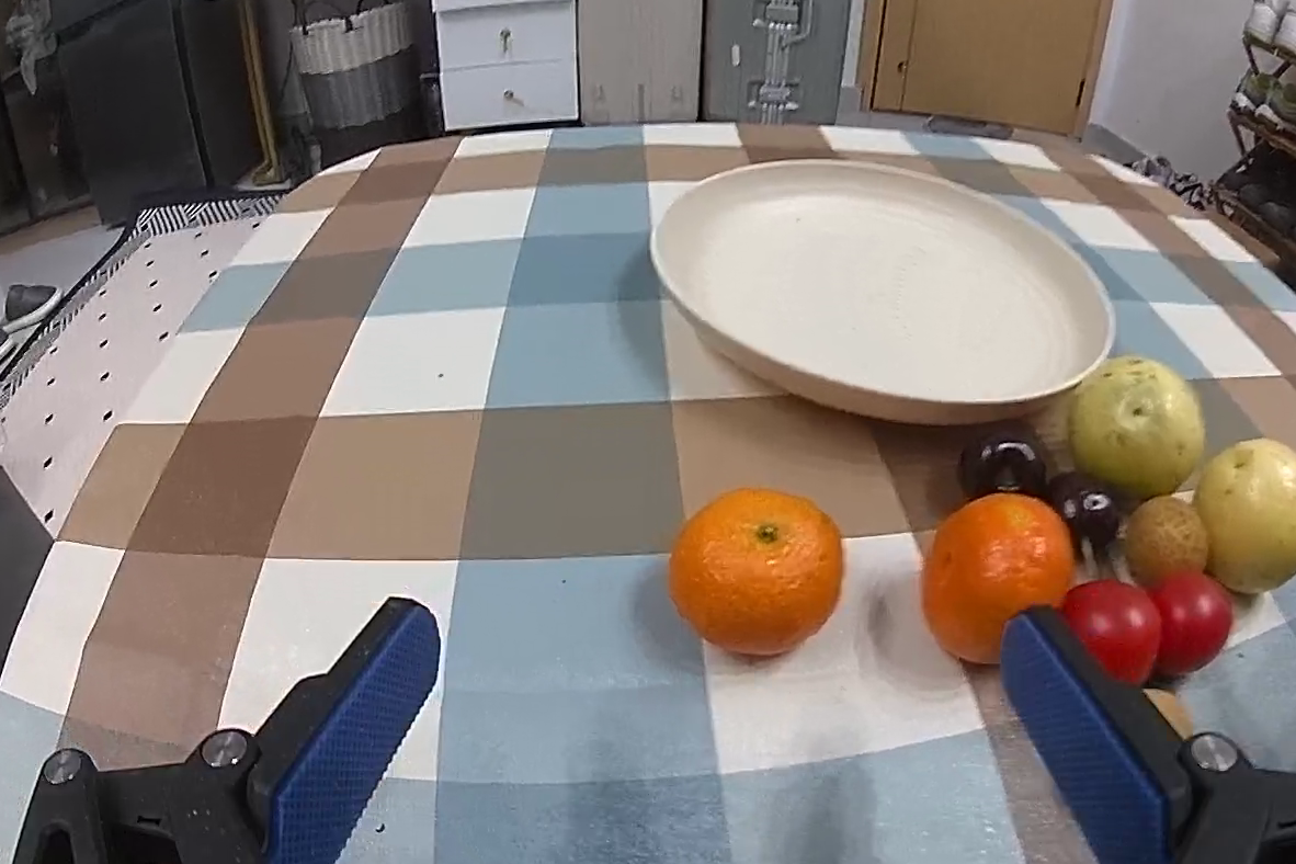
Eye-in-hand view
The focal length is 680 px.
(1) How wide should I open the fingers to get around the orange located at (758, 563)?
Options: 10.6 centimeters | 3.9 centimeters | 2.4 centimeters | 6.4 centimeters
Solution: 3.9 centimeters
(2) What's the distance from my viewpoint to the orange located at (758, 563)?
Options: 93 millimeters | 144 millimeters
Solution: 144 millimeters
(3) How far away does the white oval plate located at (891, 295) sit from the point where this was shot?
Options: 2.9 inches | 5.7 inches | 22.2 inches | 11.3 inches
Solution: 11.3 inches
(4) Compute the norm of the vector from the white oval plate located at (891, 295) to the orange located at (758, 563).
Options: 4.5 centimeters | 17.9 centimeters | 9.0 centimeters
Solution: 17.9 centimeters
